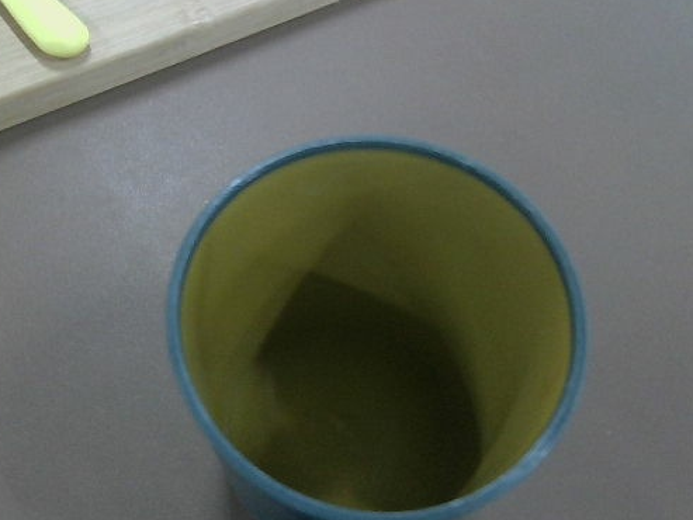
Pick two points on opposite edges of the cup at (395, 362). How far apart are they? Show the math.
Real span ≈ 8.1 cm
Edge pixels: (236, 178), (505, 490)
Apparent span = √((505 − 236)² + (490 − 178)²) = 412 px
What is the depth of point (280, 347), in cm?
21.5
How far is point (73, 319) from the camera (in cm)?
23.2
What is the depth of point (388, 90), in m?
0.310
